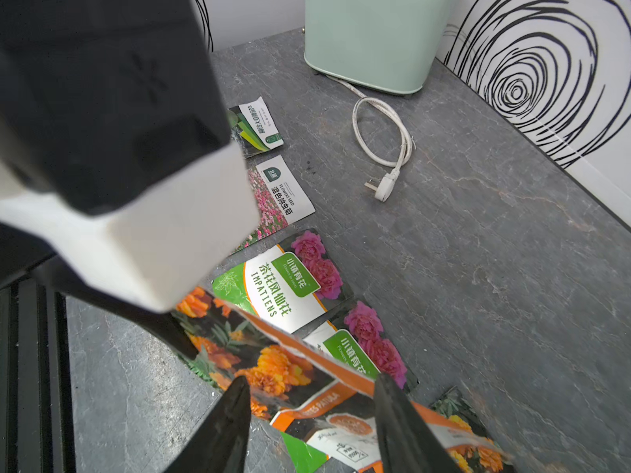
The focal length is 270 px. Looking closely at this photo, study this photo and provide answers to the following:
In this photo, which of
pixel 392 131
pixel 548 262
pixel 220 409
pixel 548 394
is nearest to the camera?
pixel 220 409

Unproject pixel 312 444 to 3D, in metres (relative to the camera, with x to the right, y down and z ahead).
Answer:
(-0.002, 0.122, 0.167)

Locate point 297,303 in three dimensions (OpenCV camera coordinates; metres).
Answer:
(-0.021, 0.075, 0.317)

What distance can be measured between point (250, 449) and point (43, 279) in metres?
0.253

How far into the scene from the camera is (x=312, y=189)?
0.393 m

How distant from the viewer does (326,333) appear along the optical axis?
0.300 metres

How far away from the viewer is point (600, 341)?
307mm

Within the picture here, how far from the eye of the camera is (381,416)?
8.7 cm

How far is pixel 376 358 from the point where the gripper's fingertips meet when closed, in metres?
0.220

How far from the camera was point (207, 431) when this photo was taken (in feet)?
0.220

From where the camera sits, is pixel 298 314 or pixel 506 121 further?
pixel 506 121

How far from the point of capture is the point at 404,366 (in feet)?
0.946

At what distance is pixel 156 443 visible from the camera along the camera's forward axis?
0.258m

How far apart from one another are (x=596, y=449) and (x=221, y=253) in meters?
0.408

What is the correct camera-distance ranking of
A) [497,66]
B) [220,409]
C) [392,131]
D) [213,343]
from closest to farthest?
[220,409]
[213,343]
[392,131]
[497,66]

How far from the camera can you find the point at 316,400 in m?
0.129

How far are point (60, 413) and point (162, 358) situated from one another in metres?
0.101

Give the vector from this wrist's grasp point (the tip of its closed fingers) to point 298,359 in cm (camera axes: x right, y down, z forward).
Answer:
(-0.7, -0.1, 1.8)

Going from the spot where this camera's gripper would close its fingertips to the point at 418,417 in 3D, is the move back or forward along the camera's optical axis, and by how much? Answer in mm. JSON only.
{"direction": "back", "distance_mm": 23}

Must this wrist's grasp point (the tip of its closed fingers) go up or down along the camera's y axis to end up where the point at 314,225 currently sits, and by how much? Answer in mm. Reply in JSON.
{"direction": "up", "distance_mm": 64}

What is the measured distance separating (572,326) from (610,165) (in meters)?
0.254

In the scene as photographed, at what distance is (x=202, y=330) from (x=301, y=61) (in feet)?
1.810

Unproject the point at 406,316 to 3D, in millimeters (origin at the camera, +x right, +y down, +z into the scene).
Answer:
(108, 89, 316)

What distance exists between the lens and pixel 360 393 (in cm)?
11.3

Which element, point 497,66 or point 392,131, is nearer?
point 392,131

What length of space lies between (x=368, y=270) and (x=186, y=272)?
307mm

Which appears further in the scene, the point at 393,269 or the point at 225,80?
the point at 225,80
